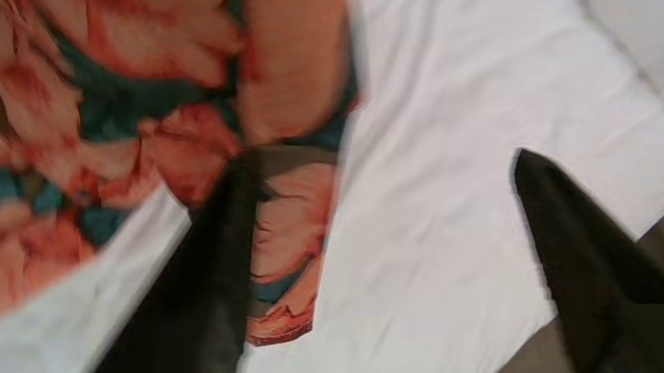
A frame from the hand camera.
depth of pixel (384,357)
496 mm
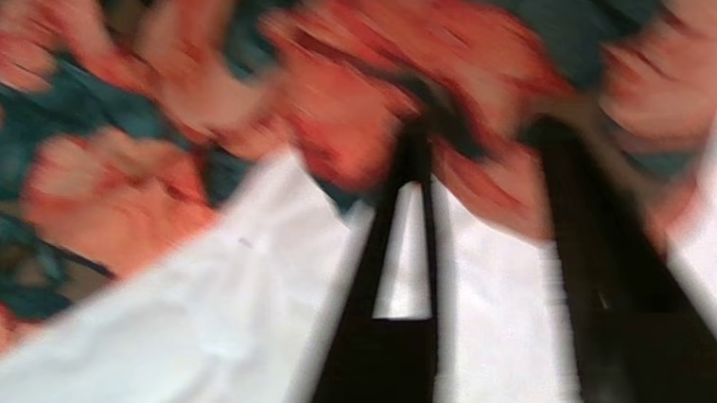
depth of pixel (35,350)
414 mm
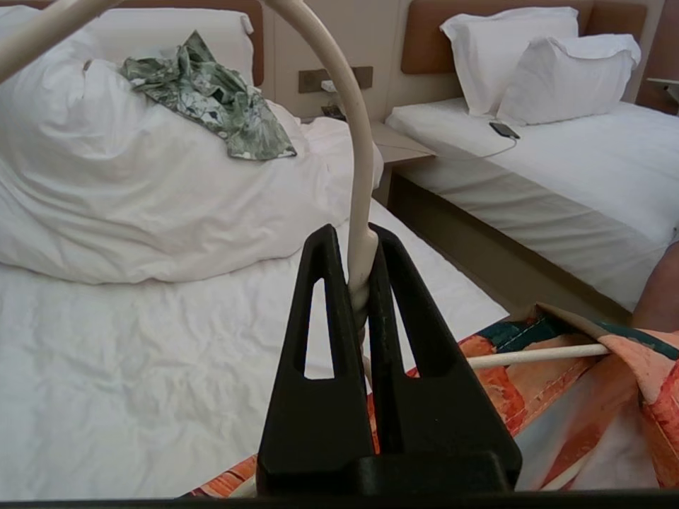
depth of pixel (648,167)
1591 mm
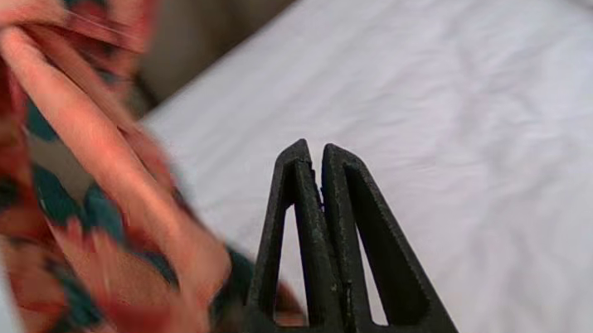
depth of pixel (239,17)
1454 mm
